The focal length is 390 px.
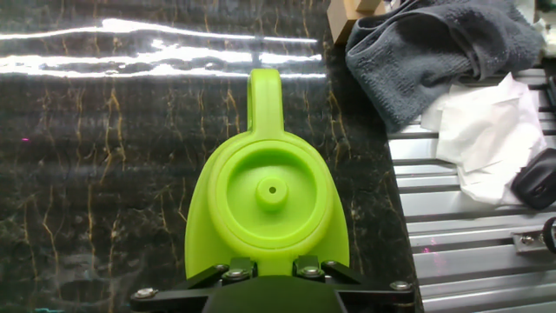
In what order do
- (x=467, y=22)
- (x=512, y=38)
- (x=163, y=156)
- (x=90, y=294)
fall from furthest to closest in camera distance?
(x=512, y=38) → (x=467, y=22) → (x=163, y=156) → (x=90, y=294)

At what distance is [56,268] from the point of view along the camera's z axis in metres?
0.430

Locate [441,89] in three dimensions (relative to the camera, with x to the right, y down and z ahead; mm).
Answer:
(240, -94, 586)

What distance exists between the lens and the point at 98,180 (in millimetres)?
467

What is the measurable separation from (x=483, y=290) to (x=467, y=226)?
3.33 inches

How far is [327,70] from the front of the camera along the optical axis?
1.900 feet

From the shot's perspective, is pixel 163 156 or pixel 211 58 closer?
pixel 163 156

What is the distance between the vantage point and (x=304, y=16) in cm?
60.2

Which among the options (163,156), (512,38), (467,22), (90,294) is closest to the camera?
(90,294)

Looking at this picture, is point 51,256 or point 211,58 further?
point 211,58

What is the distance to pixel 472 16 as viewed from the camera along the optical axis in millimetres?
539

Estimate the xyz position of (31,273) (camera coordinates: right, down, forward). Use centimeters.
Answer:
(-26.8, 13.0, 42.4)

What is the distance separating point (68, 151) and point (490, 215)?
1.851 ft

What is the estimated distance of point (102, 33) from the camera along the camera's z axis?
0.528 m

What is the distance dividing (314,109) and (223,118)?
12.9cm

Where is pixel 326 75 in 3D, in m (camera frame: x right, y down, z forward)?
(0.067, -0.114, 0.576)

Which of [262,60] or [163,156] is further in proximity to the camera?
[262,60]

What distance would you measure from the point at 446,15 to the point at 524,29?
165 mm

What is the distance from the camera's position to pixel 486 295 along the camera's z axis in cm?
52.0

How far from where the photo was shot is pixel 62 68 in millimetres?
502

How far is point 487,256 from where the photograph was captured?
1.764 feet

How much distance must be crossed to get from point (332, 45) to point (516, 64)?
287mm

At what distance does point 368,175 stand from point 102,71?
1.241ft
